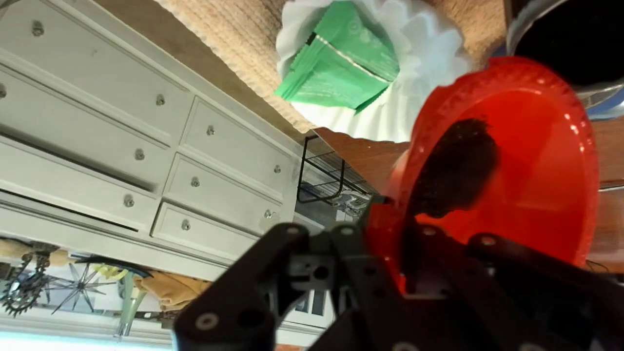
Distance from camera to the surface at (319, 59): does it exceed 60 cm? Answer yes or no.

No.

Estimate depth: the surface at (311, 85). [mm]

286 mm.

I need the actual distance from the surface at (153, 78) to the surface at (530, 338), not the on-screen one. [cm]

177 cm.

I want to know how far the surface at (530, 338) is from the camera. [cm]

7 cm.

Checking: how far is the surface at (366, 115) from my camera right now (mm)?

336 mm.

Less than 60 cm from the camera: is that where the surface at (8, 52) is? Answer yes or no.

No.

